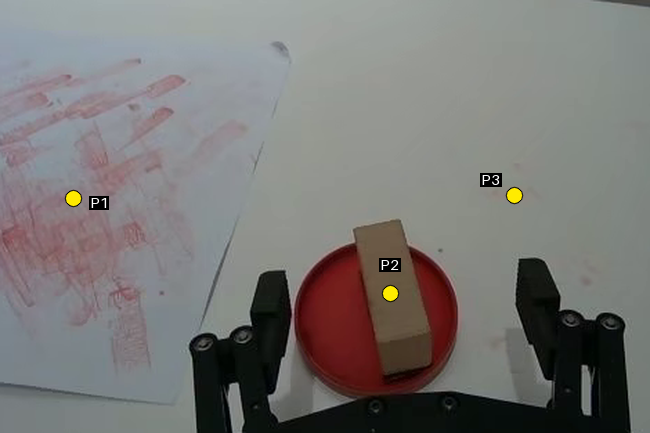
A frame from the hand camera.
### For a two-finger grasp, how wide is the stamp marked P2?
1.9 cm.

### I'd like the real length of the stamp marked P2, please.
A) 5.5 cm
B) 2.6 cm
A) 5.5 cm

